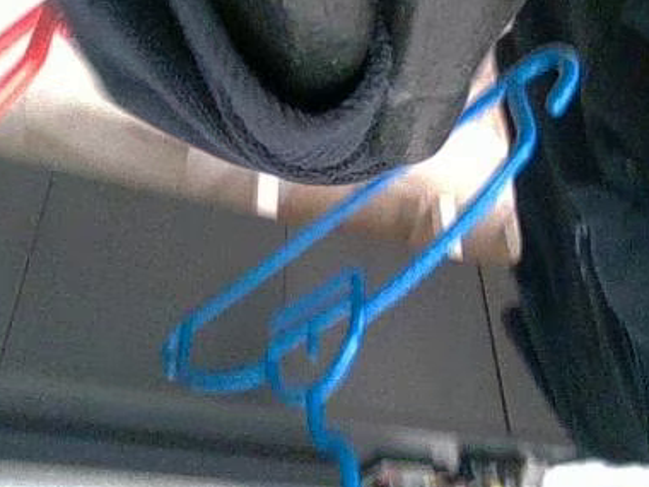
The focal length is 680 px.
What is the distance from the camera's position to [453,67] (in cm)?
6.8

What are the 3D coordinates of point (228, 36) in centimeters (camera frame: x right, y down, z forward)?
(-1.0, -2.1, 6.7)

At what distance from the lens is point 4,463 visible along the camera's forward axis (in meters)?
0.294

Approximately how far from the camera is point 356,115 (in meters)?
0.069

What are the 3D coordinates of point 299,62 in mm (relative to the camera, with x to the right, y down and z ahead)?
(-2, -18, 65)

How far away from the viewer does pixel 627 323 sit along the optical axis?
0.456 meters

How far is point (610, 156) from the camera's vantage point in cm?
51.1

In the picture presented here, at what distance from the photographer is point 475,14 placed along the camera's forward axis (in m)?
0.063

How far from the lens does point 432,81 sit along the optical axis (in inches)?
2.74

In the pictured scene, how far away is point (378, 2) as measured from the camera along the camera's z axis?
64 mm

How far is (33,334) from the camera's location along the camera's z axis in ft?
2.643

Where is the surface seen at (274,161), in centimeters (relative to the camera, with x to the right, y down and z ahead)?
(-0.6, -0.9, 7.5)
